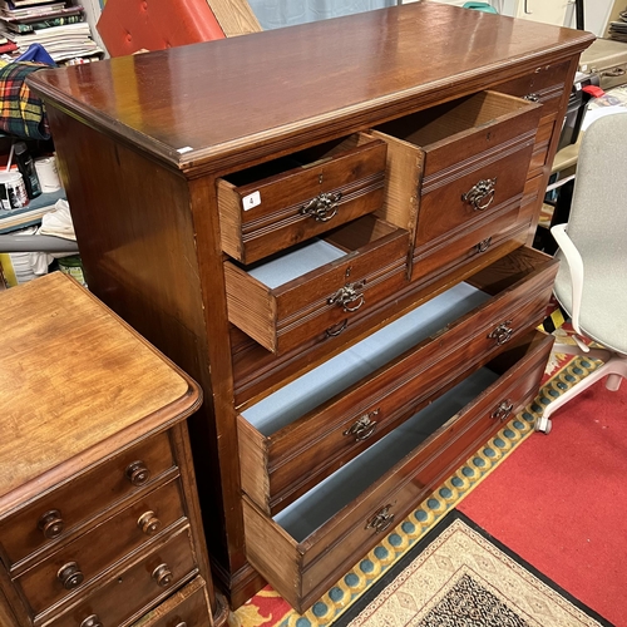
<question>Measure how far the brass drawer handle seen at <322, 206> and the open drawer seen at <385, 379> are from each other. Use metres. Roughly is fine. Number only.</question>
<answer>0.6</answer>
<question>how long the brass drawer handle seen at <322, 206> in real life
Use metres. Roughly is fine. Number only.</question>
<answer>0.1</answer>
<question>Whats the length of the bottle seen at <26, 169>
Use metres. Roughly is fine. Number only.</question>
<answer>0.2</answer>
